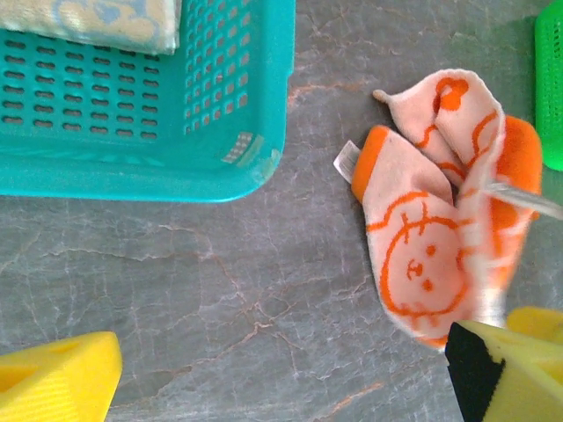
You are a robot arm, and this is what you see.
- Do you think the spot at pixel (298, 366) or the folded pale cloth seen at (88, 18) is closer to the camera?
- The folded pale cloth seen at (88, 18).
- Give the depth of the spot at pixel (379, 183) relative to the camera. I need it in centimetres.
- 29.1 centimetres.
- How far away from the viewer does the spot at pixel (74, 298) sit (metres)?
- 0.214 metres.
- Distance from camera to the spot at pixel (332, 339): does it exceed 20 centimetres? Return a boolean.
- True
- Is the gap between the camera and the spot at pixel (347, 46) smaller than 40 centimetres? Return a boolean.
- True
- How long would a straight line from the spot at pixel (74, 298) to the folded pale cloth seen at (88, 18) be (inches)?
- 6.5 inches.
